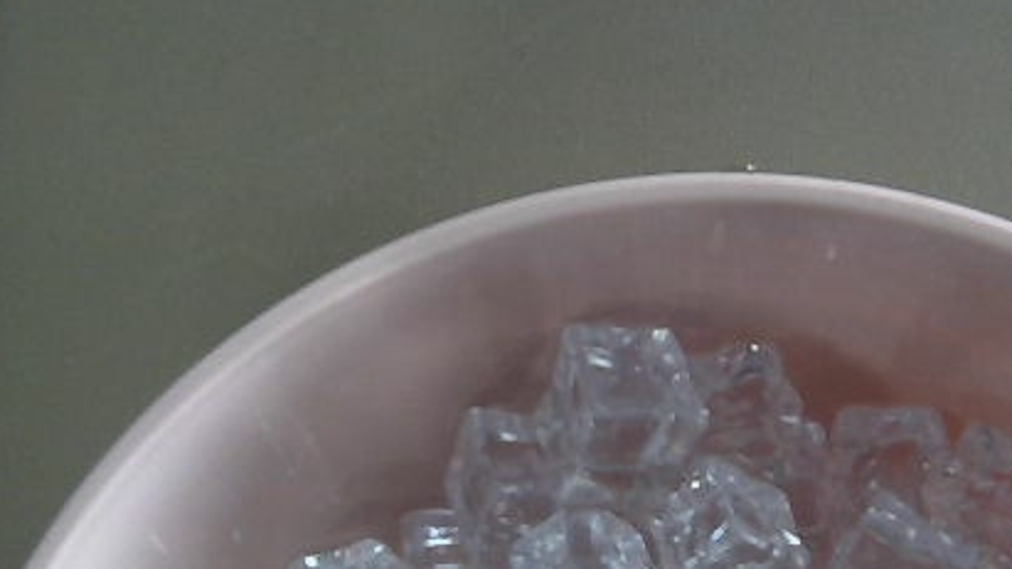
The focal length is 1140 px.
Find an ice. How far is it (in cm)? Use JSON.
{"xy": [722, 520], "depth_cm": 19.0}
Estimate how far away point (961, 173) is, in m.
0.235
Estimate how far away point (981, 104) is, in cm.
23.6
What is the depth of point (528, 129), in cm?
24.4
